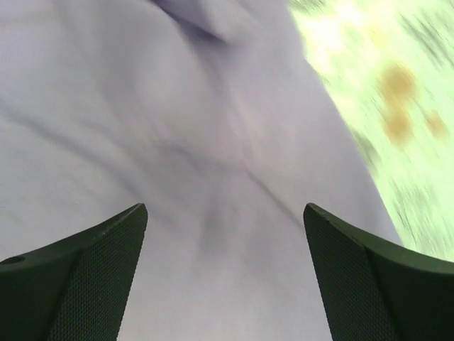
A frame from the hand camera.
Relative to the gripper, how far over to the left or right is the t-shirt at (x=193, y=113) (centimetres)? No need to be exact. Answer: left: 3
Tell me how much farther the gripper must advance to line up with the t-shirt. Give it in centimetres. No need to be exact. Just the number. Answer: 13
